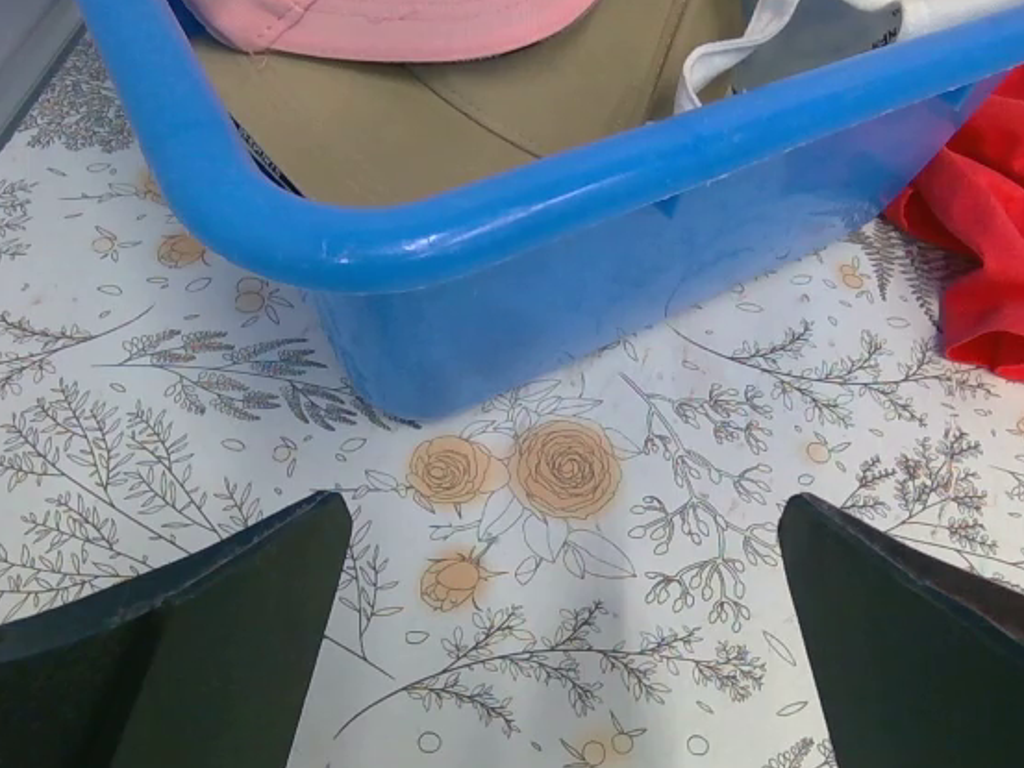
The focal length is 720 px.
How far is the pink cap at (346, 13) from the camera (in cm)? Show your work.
Actual size ≈ 13.8 cm
Edges: (193, 13), (582, 13)
Size in the image = 582 - 193 = 389 px
Distance from the camera = focal length × actual size / size in the image = 720 × 13.8 / 389 = 25.5 cm
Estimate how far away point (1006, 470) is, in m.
0.28
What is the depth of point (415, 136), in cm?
27.4
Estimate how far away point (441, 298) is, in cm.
17.5
